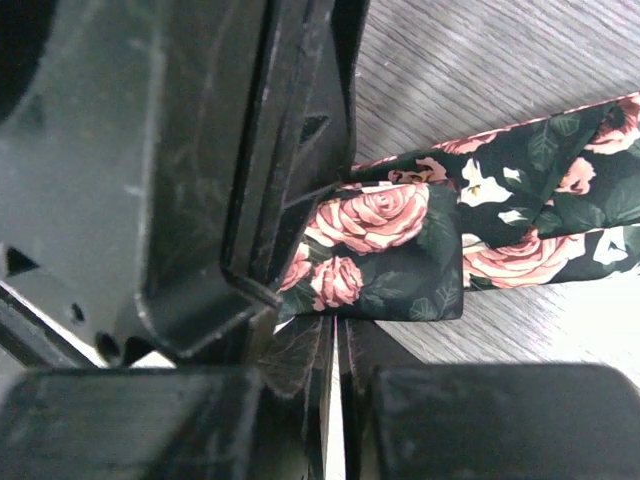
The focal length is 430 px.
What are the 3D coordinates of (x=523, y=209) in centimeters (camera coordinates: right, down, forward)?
(5.5, -0.8, 11.5)

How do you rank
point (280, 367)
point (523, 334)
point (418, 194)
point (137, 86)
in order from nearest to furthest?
point (137, 86), point (280, 367), point (418, 194), point (523, 334)

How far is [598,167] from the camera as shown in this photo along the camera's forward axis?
0.347 ft

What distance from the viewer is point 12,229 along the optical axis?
4.8 centimetres

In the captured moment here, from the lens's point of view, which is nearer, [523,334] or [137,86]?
[137,86]

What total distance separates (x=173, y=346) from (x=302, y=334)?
0.06 meters

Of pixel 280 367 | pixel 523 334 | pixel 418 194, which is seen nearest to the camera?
pixel 280 367

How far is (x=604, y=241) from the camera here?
112mm

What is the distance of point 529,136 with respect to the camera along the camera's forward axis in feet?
0.36

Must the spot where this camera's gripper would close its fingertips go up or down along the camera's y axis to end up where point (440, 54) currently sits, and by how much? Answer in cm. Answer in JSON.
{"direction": "up", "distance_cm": 7.4}

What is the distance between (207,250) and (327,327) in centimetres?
6.9

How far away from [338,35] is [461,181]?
0.05 meters

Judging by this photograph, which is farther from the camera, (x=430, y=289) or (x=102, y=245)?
(x=430, y=289)

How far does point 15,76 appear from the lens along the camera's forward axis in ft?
0.13

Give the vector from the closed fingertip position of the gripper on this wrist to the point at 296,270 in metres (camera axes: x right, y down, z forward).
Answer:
(-0.011, -0.012, -0.038)

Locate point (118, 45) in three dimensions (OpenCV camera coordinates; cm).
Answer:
(-1.5, -1.4, 3.2)

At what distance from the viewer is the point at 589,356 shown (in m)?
0.13

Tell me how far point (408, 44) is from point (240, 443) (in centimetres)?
12.3

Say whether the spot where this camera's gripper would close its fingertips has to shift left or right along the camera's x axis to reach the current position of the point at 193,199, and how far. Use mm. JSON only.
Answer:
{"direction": "left", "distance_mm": 17}

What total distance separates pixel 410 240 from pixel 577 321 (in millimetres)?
65

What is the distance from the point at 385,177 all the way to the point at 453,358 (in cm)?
6.5

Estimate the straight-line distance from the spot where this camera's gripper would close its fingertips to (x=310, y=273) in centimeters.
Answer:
4.1

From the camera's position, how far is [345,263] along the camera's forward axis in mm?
109

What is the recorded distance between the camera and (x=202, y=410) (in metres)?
0.03

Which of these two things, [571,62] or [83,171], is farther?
[571,62]

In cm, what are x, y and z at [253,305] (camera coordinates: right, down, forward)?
(-0.8, 0.8, 5.1)

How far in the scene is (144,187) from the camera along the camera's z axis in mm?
36
